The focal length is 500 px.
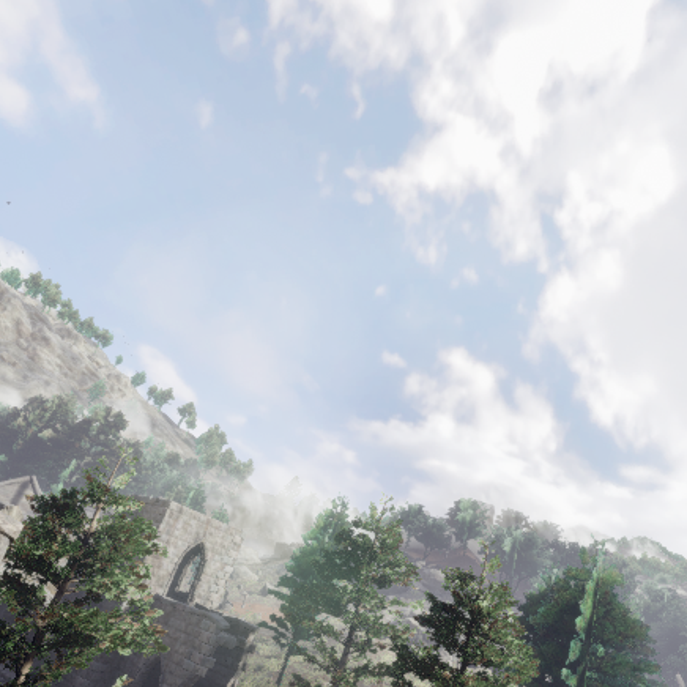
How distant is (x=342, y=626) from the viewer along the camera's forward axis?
51326 millimetres

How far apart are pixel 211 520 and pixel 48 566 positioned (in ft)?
54.8

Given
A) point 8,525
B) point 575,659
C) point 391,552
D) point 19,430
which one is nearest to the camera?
point 8,525

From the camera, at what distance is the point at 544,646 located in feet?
73.7

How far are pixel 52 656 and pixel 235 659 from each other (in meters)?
8.76

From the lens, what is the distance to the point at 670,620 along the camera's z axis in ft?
200

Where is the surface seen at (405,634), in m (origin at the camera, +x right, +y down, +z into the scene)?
(2.98, 13.67, 22.35)

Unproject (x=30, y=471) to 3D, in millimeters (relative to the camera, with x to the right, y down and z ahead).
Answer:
(-35750, 15518, 60998)

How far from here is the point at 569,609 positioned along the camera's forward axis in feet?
74.5

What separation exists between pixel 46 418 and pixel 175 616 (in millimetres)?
43729

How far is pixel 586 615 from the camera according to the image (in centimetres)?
2094

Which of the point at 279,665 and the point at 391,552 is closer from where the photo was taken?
the point at 391,552

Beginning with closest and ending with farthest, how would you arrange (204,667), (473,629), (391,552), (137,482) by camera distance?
(473,629), (204,667), (391,552), (137,482)

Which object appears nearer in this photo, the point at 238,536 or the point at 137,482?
the point at 238,536

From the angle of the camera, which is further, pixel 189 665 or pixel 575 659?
pixel 189 665

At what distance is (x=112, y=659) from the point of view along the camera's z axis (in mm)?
24834

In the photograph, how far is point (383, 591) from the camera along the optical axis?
76.7m

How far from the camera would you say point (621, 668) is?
2013 cm

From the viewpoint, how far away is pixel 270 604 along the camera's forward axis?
192 feet

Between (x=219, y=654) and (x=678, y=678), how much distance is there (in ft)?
233

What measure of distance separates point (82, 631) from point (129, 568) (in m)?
1.77

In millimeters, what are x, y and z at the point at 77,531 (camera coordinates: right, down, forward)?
(-7596, 5618, 15044)

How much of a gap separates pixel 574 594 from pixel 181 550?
68.4 ft
